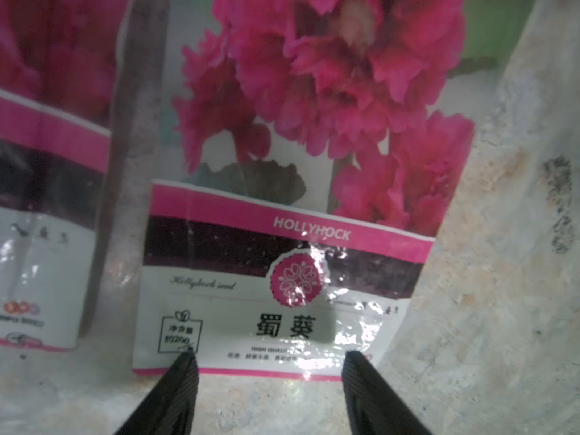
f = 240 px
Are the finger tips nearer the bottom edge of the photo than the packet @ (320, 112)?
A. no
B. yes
B.
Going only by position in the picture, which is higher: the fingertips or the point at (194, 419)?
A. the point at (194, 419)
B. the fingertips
B.
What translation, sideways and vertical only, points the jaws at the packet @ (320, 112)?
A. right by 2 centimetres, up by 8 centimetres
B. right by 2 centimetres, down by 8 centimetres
A.
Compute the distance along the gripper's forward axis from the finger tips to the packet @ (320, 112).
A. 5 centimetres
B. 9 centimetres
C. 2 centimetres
C.
